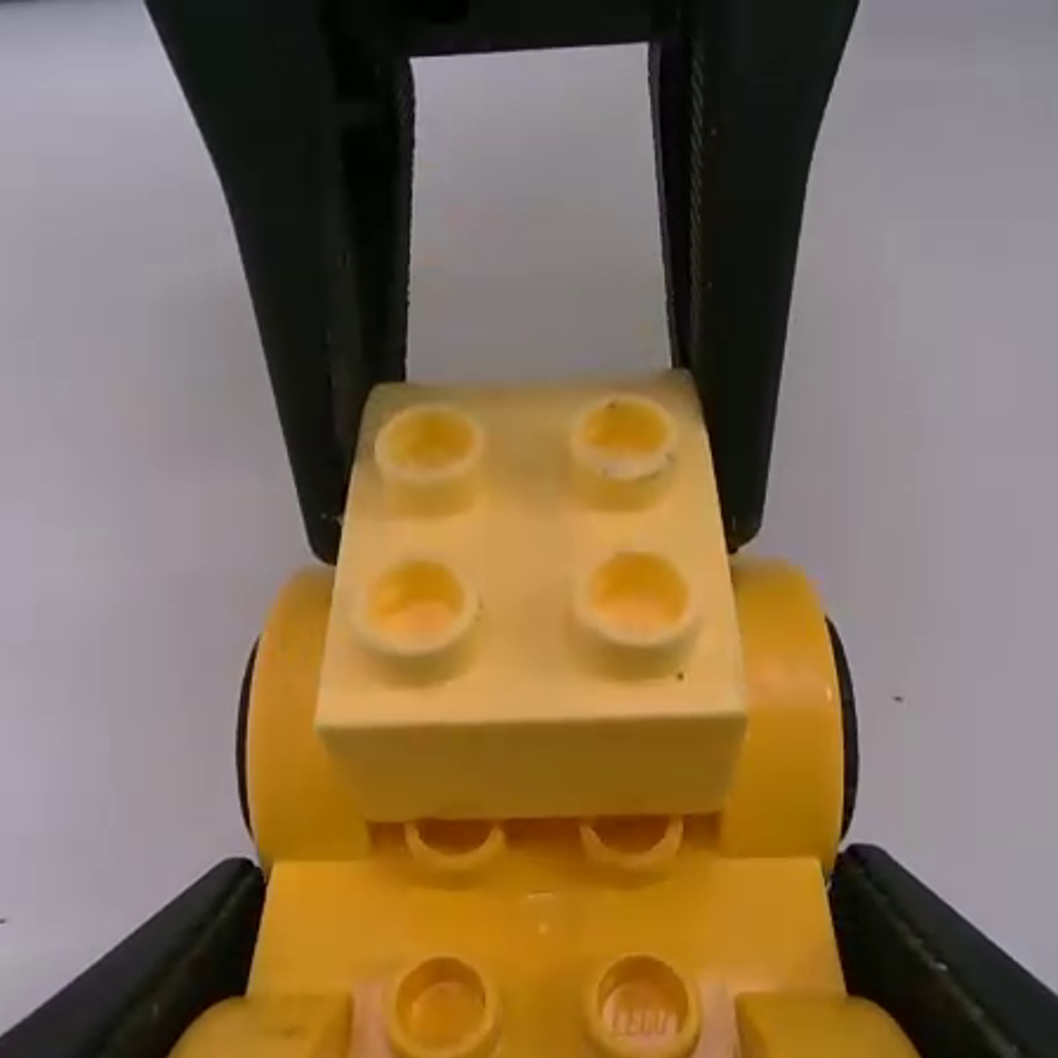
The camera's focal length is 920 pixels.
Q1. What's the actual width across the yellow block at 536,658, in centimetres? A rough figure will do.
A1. 3cm or so.

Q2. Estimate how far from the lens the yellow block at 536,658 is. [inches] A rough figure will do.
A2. The camera is 3in from the yellow block at 536,658.

